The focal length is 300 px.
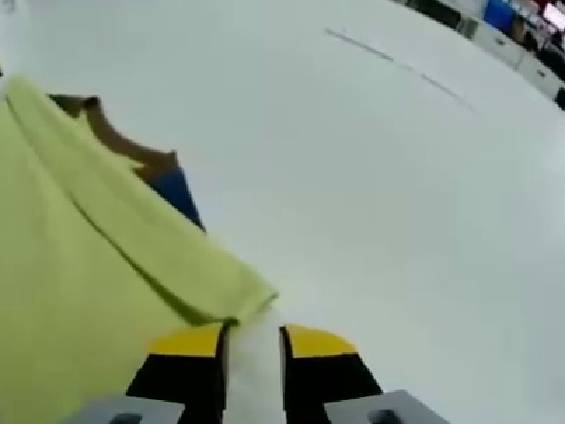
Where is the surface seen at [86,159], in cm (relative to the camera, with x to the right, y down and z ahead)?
(-14.6, -3.8, 18.5)

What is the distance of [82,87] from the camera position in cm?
24.3

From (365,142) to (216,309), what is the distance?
192 millimetres

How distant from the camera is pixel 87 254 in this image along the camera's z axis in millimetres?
146

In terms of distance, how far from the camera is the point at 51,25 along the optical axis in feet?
1.150

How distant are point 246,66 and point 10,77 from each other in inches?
12.68

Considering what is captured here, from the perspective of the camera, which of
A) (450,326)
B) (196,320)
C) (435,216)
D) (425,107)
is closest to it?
(196,320)

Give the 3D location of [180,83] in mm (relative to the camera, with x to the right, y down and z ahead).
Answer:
(-101, -129, 266)

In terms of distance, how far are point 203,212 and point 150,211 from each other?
34mm

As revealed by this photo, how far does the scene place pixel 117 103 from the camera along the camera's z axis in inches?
9.26

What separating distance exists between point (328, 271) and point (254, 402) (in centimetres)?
8.7

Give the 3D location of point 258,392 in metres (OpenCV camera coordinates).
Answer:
(-0.010, 0.090, 0.129)

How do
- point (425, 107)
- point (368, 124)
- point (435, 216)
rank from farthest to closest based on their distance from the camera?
1. point (425, 107)
2. point (368, 124)
3. point (435, 216)

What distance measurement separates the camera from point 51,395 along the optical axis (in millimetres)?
93

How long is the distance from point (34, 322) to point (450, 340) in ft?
0.822

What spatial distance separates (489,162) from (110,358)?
399mm

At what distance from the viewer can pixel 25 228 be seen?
0.142 meters

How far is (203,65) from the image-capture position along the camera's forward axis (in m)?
0.294

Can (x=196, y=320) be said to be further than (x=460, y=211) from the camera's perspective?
No

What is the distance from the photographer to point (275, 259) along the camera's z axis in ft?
0.575

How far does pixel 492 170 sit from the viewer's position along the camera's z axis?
11.09 inches

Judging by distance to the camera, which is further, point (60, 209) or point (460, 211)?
point (460, 211)
